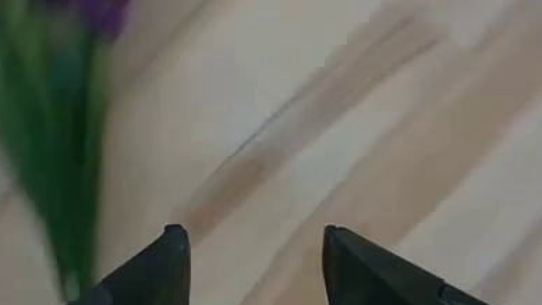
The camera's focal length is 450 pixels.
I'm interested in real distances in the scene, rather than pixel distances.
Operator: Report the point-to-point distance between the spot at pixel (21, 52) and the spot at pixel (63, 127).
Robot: 3.1 cm
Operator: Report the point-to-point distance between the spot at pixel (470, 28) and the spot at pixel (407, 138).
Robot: 5.9 cm
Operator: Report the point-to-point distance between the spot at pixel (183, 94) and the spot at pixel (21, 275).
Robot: 10.3 cm
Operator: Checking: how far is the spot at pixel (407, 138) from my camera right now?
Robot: 21.7 cm
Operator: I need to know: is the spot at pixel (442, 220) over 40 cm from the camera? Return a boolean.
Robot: false
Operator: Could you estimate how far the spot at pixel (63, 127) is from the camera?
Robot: 16.7 cm
